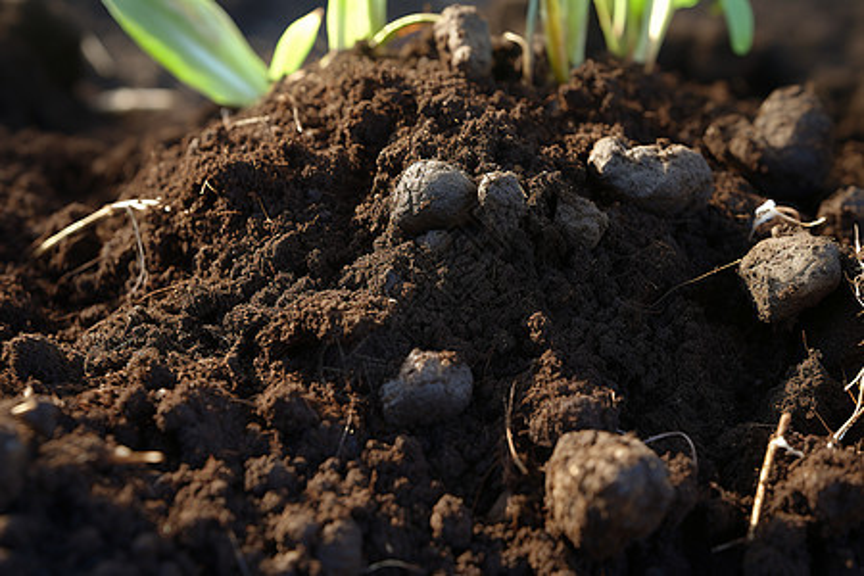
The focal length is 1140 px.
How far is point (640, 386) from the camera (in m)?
0.228
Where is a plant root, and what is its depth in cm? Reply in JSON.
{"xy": [767, 473], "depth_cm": 21.1}
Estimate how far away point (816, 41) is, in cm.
43.2
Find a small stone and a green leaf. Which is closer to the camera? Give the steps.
Small stone: at (605, 490), depth ≈ 19.0 cm
Green leaf: at (296, 45), depth ≈ 31.4 cm
Compare the depths: 19.0 < 31.4
Closer to the camera: small stone
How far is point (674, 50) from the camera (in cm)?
39.8
